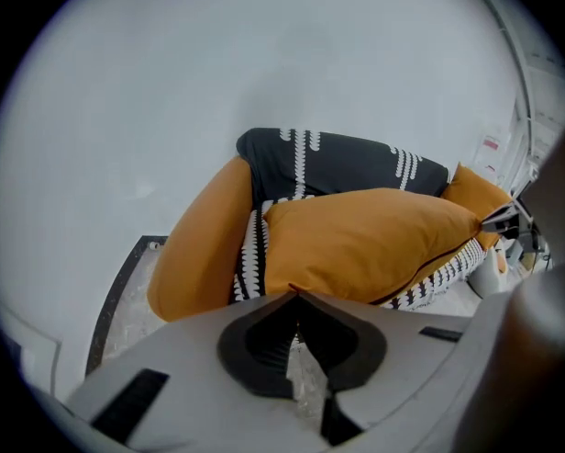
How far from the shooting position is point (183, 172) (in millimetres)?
581

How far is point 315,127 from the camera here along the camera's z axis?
521 mm

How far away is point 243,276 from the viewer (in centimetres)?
31.3

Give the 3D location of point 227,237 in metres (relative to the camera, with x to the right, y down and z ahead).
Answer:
(-0.119, 0.024, 0.286)

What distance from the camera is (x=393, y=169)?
0.591 meters

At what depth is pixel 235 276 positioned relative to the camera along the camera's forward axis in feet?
1.033

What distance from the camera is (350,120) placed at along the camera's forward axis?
50.2 cm

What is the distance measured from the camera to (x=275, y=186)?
58.9cm

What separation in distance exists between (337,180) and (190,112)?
2.406 feet

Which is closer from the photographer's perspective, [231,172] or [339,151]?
[231,172]

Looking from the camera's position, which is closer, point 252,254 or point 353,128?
point 252,254

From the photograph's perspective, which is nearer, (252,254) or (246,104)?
(252,254)

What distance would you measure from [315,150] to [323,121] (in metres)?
0.145

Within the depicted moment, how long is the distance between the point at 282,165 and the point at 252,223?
0.904 ft

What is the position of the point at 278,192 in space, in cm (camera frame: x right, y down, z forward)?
(-1.9, -15.2, 60.2)

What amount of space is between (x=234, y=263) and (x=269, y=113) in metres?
0.584

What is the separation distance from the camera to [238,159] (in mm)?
496
